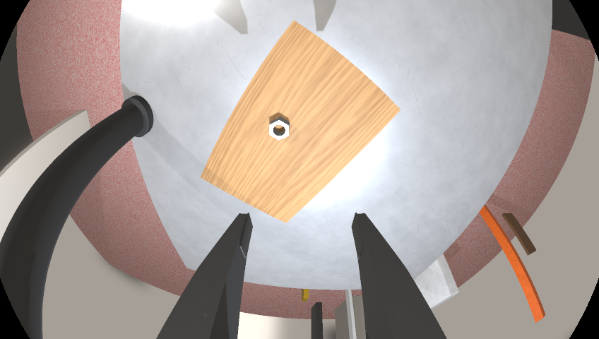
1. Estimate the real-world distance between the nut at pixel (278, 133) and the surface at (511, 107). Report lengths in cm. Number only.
56.9
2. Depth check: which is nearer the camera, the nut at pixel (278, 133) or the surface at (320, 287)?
nut at pixel (278, 133)
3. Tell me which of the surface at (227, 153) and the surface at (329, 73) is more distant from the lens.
surface at (227, 153)
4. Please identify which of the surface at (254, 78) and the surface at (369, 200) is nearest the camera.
surface at (254, 78)
